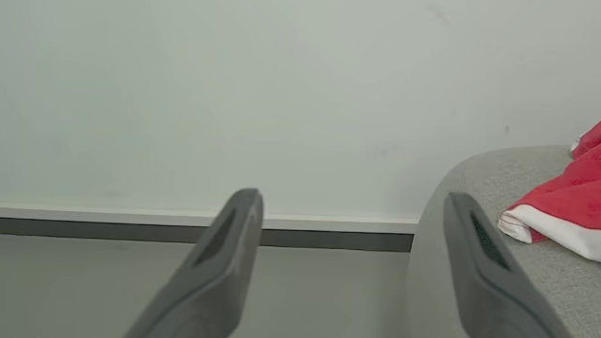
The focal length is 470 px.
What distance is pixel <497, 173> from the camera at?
43.0 centimeters
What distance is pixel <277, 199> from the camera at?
83.3 centimeters
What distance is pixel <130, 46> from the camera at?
73.5 centimeters
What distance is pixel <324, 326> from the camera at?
71.5 centimeters
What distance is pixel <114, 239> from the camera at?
91.5 centimeters
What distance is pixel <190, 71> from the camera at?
74.0 centimeters
